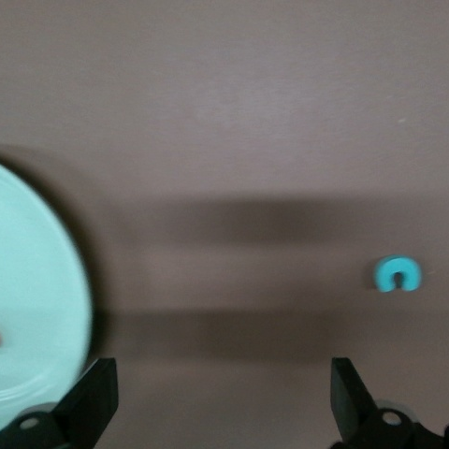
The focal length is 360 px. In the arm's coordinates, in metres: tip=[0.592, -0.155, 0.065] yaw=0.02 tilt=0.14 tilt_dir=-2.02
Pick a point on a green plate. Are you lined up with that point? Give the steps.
Green plate: pixel (15, 273)
Where the gripper would land: (239, 300)
Error right in the picture ≈ -0.145 m
Error up in the picture ≈ 0.020 m
Picture right, in the arm's axes = (cos(yaw), sin(yaw)) = (cos(0.02), sin(0.02)) = (1.000, 0.020)
Picture up, in the arm's axes = (-sin(yaw), cos(yaw)) = (-0.020, 1.000)
Move = error right × picture right + error up × picture up = -0.145 × (1.000, 0.020) + 0.020 × (-0.020, 1.000) = (-0.145, 0.017) m
Target = tip + move = (0.592, -0.155) + (-0.145, 0.017) = (0.447, -0.138) m
Distance to move = √((-0.145)² + 0.017²) = 0.146 m
Lined up (within 0.02 m)? 0.146 ≥ 0.02, so no
